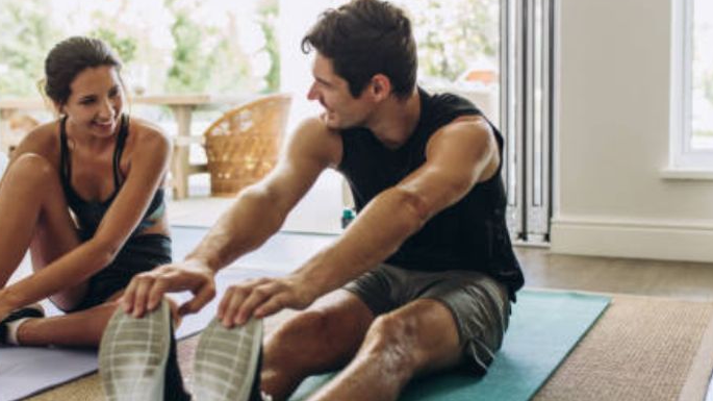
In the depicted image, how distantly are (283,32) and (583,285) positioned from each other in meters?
4.76

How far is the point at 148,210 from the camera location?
2222 millimetres

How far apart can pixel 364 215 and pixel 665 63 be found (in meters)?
2.33

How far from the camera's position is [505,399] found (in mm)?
1713

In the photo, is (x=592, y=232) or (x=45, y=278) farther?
(x=592, y=232)

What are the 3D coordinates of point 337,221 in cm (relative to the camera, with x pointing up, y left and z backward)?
(-11, 10, -476)

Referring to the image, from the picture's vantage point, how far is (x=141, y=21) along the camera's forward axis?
790cm

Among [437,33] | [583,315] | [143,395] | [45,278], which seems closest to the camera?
[143,395]

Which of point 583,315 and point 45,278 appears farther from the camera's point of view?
point 583,315

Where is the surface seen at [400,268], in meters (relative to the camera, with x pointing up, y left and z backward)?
(-0.14, -0.09, -1.90)

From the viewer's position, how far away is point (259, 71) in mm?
7725

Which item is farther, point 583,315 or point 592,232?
point 592,232

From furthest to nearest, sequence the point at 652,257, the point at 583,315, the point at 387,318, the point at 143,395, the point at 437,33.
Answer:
the point at 437,33 > the point at 652,257 > the point at 583,315 > the point at 387,318 > the point at 143,395

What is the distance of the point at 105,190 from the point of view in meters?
2.12

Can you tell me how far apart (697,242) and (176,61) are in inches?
215

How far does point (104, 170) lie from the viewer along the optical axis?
211cm

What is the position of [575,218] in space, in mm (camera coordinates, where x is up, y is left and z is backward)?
(-70, -862, -3606)

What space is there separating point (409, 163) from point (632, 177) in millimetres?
1952

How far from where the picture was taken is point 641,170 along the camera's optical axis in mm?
3476

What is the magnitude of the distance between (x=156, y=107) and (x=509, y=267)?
582 centimetres

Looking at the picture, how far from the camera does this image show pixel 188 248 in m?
3.71

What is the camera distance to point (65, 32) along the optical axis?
814cm

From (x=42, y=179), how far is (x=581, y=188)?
7.37 feet
